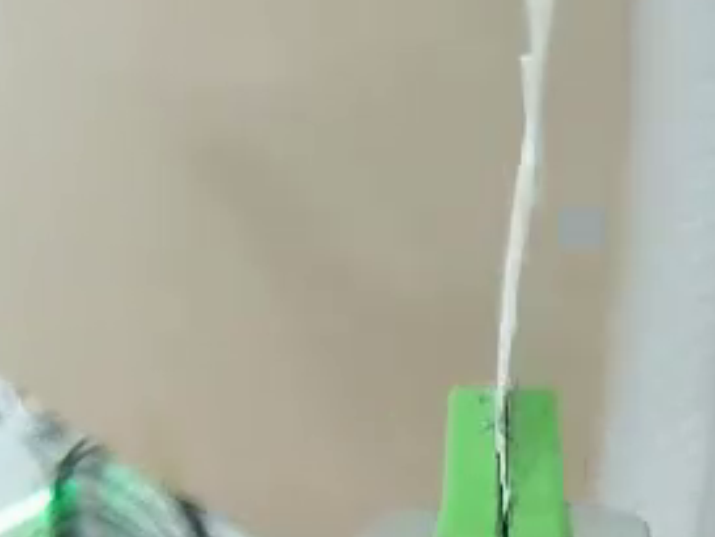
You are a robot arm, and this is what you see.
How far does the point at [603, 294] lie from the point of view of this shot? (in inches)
Somewhere near 13 inches.
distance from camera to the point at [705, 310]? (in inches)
Estimated at 12 inches.
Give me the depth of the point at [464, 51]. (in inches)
14 inches, roughly.
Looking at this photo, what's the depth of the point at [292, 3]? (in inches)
The depth is 16 inches.
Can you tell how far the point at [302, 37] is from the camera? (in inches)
The camera is 16 inches from the point at [302, 37].
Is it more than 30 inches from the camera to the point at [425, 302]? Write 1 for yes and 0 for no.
0
